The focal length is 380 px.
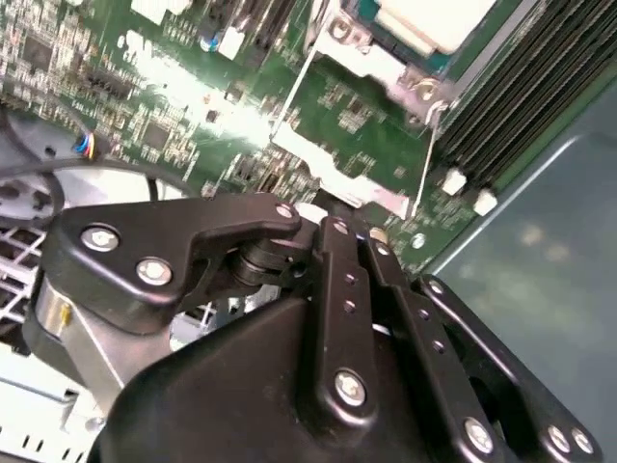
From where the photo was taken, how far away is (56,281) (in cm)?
6.8

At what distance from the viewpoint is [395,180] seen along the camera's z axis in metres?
0.20

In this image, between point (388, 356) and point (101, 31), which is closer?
point (388, 356)

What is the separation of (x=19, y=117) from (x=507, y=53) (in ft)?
0.77

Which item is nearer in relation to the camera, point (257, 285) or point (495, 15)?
point (257, 285)

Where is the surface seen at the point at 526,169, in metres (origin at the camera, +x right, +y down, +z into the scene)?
(0.109, -0.030, 0.188)

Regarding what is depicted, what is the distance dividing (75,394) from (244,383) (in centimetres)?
14.7

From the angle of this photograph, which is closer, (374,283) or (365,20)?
(374,283)

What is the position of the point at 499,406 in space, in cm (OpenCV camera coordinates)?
(4.8, 4.4, 9.4)

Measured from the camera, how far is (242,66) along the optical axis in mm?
168

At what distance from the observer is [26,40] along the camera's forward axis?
164 millimetres

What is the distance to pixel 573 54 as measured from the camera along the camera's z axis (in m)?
0.16

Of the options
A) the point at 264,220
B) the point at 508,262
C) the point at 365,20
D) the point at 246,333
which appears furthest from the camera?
the point at 508,262

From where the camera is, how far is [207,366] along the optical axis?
2.41 inches

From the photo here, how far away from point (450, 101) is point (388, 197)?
0.177 feet

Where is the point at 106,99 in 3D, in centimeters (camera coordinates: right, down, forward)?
(-9.4, -6.1, 17.7)

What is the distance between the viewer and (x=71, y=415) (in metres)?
0.17

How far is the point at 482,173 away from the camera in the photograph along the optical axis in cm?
18.7

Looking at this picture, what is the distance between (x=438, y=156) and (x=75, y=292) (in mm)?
160

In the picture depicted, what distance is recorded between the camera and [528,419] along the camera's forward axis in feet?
0.27

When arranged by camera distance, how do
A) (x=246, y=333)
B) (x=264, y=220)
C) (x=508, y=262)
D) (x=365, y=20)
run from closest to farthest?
1. (x=246, y=333)
2. (x=264, y=220)
3. (x=365, y=20)
4. (x=508, y=262)
